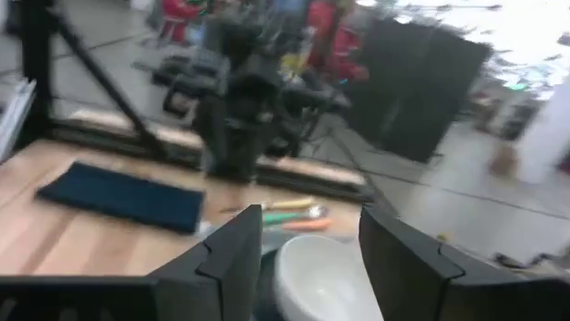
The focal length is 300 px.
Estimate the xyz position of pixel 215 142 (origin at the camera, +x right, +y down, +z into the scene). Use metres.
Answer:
(-0.083, -0.021, 0.360)

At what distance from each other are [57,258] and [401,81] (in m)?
3.986

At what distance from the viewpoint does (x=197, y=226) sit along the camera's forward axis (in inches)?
18.42

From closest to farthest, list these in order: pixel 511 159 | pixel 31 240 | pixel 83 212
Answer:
pixel 31 240, pixel 83 212, pixel 511 159

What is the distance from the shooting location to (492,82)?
457.3 centimetres

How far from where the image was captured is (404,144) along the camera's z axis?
157.07 inches

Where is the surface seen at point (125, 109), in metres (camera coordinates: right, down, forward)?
(-0.297, -0.094, 0.552)

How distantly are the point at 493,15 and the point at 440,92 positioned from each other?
1591 mm

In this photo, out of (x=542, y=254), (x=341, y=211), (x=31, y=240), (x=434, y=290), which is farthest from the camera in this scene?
(x=542, y=254)

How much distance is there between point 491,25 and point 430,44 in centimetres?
142.3

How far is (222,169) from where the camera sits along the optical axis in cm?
64.4

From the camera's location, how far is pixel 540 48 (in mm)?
4185

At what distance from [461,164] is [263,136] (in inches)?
206.65

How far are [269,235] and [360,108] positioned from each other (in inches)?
155.44

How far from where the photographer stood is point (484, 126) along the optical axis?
4.793 meters

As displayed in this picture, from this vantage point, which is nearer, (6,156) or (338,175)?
(6,156)

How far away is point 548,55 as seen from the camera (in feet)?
13.846

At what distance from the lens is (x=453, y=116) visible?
3.748m

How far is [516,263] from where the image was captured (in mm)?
2592

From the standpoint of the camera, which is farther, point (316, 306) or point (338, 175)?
point (338, 175)

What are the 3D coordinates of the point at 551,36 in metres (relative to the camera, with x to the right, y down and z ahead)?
(3.651, -1.698, 4.140)

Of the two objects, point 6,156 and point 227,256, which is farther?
point 6,156

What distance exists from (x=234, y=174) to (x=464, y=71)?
3.761 metres
